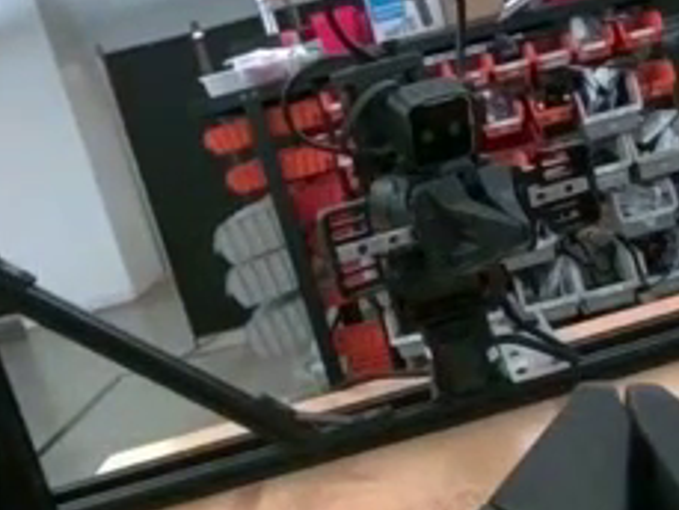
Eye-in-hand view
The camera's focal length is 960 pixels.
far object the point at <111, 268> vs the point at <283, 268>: point at <111, 268>
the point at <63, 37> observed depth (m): 4.68
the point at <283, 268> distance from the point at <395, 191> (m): 2.20
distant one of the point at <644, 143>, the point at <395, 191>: point at <644, 143>
